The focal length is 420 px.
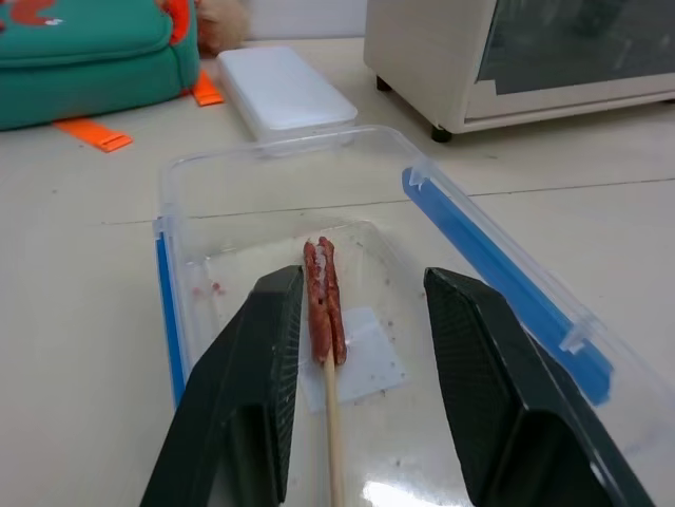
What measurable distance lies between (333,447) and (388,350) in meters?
0.057

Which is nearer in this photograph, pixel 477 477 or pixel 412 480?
pixel 477 477

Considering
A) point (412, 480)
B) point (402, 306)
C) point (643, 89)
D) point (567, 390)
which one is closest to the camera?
point (567, 390)

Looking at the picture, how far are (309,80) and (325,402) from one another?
0.320 meters

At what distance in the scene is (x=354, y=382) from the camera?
0.188 meters

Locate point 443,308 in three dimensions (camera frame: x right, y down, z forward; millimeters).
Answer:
(23, 12, 90)

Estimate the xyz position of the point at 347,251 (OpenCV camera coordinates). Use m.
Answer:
(0.007, -0.002, 0.252)

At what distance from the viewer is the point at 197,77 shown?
1.290 feet

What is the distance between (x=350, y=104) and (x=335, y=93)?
2.3 centimetres

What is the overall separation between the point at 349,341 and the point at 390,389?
3.1 cm

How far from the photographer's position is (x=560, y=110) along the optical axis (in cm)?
32.3

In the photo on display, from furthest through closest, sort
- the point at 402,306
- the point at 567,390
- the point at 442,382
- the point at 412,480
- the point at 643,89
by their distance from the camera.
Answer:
the point at 643,89 → the point at 402,306 → the point at 412,480 → the point at 442,382 → the point at 567,390

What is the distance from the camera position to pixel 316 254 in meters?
0.235

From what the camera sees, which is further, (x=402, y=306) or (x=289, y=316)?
(x=402, y=306)

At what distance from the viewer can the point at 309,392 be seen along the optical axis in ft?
0.596

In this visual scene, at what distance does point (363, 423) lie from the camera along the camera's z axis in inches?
6.82

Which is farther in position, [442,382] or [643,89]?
[643,89]

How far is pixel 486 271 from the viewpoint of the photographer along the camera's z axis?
0.221 meters

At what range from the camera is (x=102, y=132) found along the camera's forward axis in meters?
0.360

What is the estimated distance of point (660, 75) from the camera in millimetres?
334

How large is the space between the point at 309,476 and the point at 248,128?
306 millimetres

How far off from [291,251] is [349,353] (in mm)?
78

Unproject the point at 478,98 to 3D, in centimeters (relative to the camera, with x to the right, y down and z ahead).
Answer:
(10.4, -11.3, 30.0)
